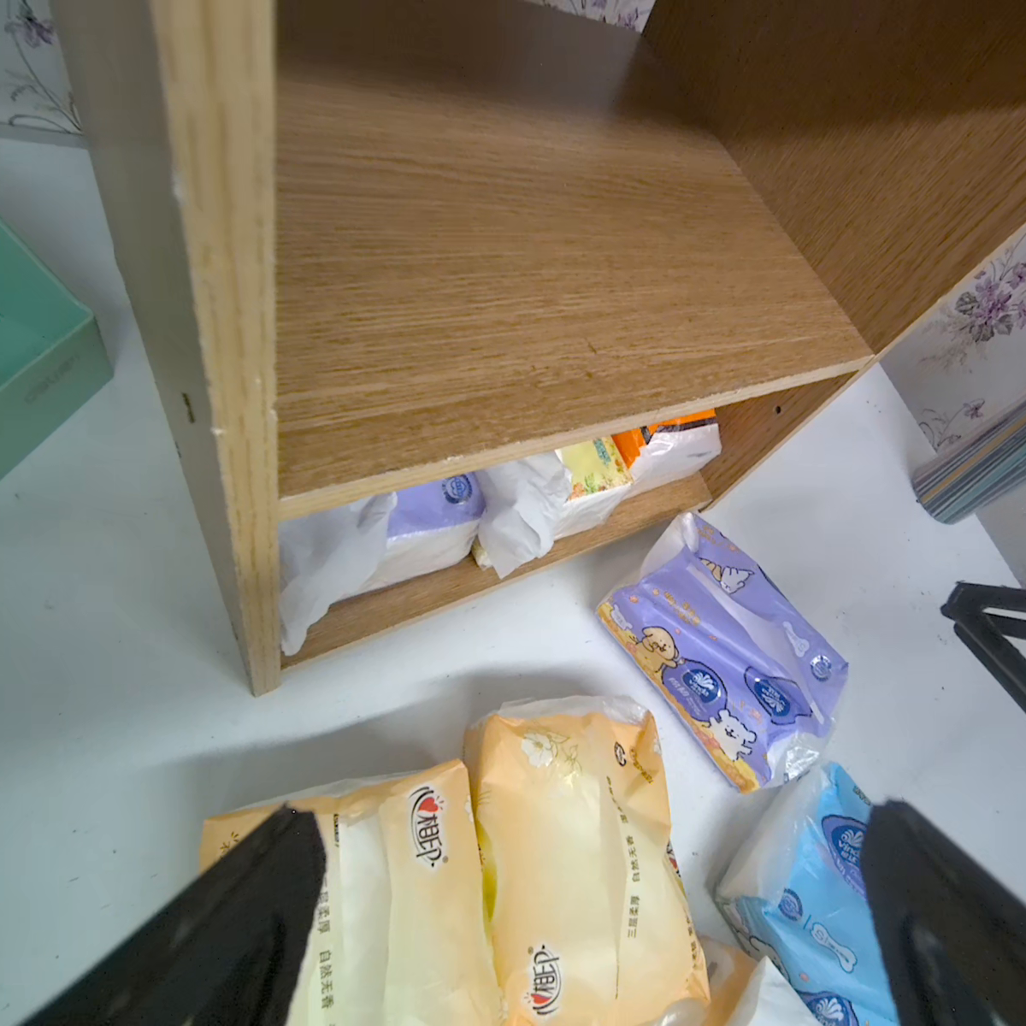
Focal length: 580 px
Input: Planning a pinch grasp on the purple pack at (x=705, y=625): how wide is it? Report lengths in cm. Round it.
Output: 9 cm wide.
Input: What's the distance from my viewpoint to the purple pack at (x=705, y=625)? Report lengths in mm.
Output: Somewhere near 336 mm.
